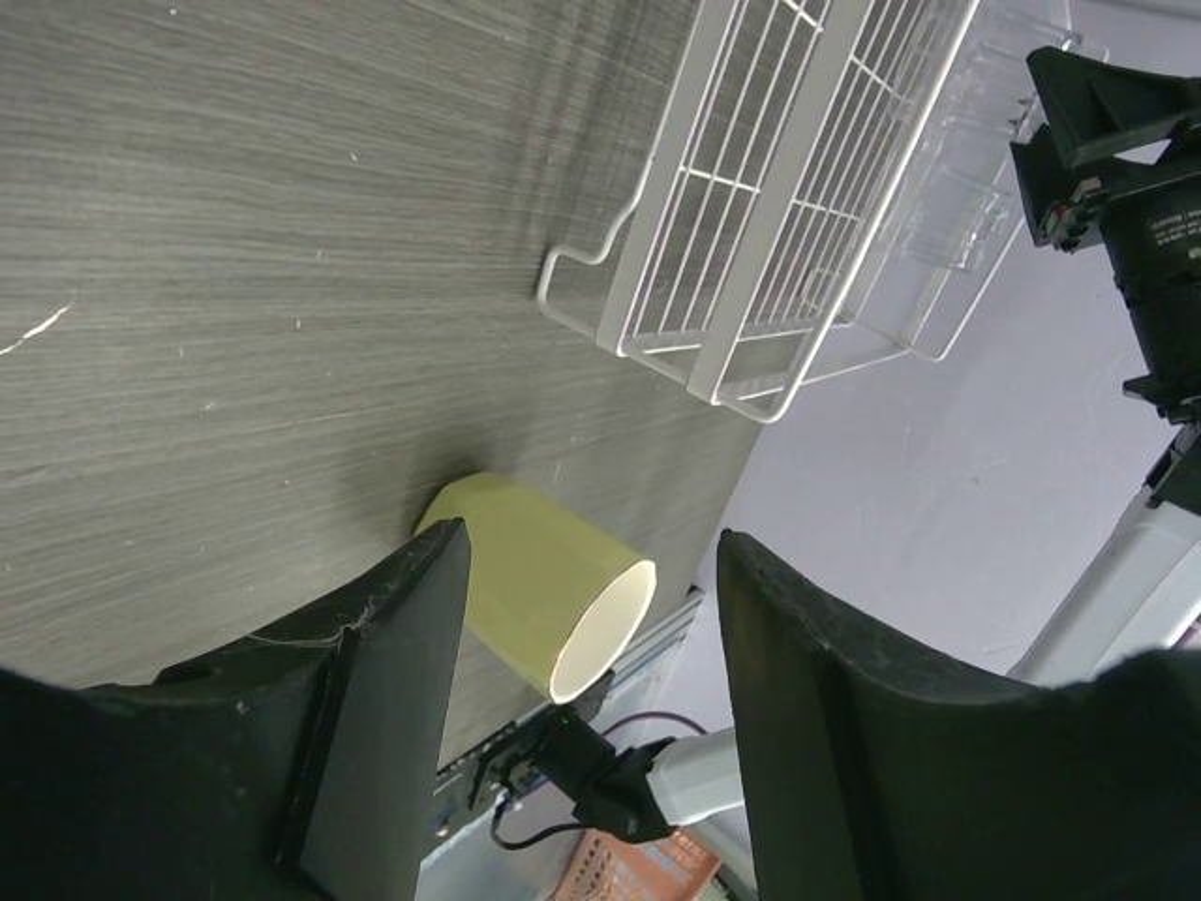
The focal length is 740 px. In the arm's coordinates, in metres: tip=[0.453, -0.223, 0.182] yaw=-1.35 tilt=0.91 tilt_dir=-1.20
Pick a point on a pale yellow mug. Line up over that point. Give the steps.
Pale yellow mug: at (560, 592)
Going straight down, the gripper lands at: (171, 271)
Gap right in the image ≈ 0.070 m
Gap up in the image ≈ -0.159 m
Image right, in the arm's axes = (cos(yaw), sin(yaw)) = (cos(-1.35), sin(-1.35)) = (0.219, -0.976)
Image up, in the arm's axes = (-sin(yaw), cos(yaw)) = (0.976, 0.219)
Move = gap right * image right + gap up * image up = 0.070 * (0.219, -0.976) + (-0.159) * (0.976, 0.219) = (-0.140, -0.103) m
Goal = tip + move = (0.453, -0.223) + (-0.140, -0.103) = (0.313, -0.326) m
Length of the move = sqrt((-0.140)^2 + (-0.103)^2) = 0.174 m
Lined up to begin with (within 0.02 m)? 0.174 >= 0.02, so no
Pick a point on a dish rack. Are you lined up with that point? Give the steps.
Dish rack: at (760, 248)
Going straight down, the gripper lands at: (171, 271)
Gap right in the image ≈ 0.178 m
Gap up in the image ≈ -0.028 m, ignoring height (the point only appears above the landing spot because of the viewpoint)
Image right, in the arm's axes = (cos(yaw), sin(yaw)) = (cos(-1.35), sin(-1.35)) = (0.219, -0.976)
Image up, in the arm's axes = (-sin(yaw), cos(yaw)) = (0.976, 0.219)
Move = gap right * image right + gap up * image up = 0.178 * (0.219, -0.976) + (-0.028) * (0.976, 0.219) = (0.012, -0.180) m
Goal = tip + move = (0.453, -0.223) + (0.012, -0.180) = (0.465, -0.403) m
Length of the move = sqrt(0.012^2 + (-0.180)^2) = 0.180 m
Lined up (within 0.02 m)? 0.180 >= 0.02, so no
